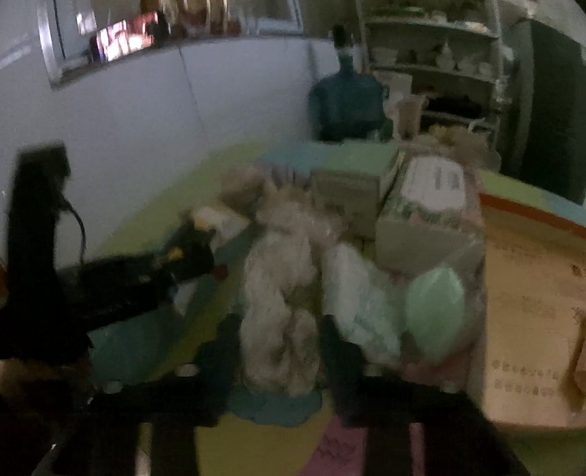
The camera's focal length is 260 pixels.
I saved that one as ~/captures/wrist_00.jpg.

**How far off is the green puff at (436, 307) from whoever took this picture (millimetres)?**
126 millimeters.

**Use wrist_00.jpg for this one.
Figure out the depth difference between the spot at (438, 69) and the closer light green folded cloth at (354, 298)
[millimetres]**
1104 millimeters.

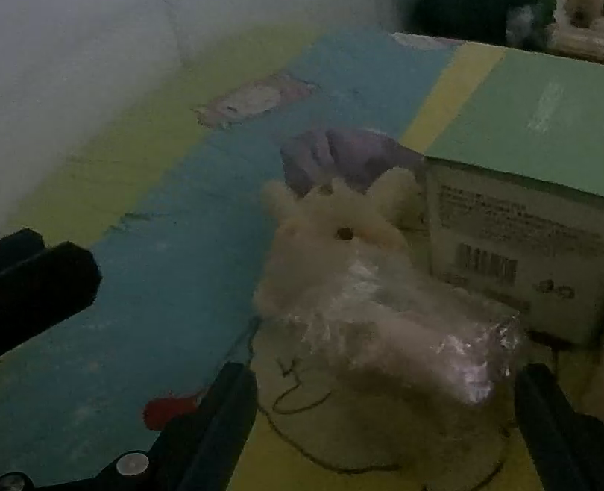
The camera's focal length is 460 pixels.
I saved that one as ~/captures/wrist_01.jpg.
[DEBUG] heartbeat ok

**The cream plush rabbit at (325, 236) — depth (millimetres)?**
150 millimeters.

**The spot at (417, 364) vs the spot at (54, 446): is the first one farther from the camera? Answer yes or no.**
No.

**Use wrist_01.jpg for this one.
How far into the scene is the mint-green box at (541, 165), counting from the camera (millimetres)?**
107 millimeters.

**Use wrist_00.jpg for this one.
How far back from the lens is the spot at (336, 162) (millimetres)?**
223 millimeters.

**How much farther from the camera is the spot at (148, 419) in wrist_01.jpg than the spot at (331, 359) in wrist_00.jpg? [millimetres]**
71 millimeters.

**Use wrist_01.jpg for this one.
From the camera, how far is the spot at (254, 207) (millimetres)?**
226 millimeters.

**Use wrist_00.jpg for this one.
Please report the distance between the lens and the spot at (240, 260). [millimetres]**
239 millimeters.

